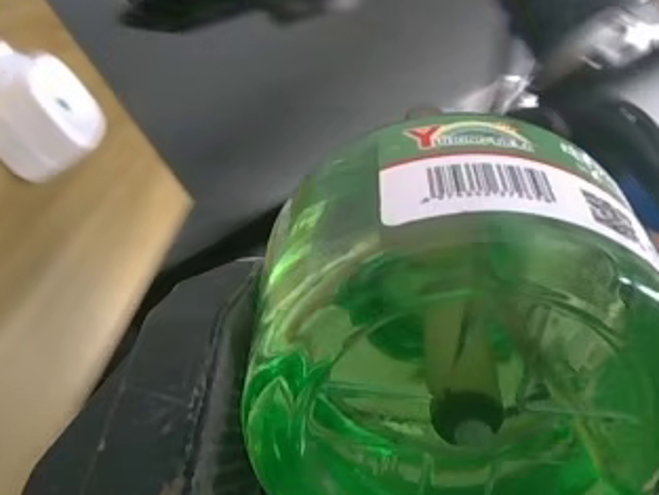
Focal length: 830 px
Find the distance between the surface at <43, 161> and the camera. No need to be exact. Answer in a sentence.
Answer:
The surface at <43, 161> lies at roughly 439 millimetres from the camera.
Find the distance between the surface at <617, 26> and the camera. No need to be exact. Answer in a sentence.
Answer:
The estimated depth of the surface at <617, 26> from the camera is 354 millimetres.
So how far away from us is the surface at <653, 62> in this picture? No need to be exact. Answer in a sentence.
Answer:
Measured from the camera, the surface at <653, 62> is 341 millimetres away.
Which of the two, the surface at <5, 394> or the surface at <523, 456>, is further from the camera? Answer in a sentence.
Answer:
Between the surface at <5, 394> and the surface at <523, 456>, the object deeper in the scene is the surface at <5, 394>.
